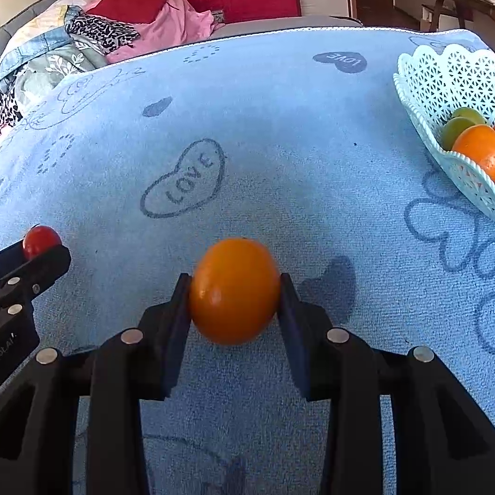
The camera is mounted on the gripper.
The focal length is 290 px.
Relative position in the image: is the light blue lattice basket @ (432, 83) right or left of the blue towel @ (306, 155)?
Right.
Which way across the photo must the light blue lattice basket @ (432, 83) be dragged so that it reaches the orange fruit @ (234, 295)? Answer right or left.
Left.
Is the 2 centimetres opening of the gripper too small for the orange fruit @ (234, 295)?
Yes.
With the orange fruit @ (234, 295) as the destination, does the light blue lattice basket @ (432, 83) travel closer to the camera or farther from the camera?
Closer.
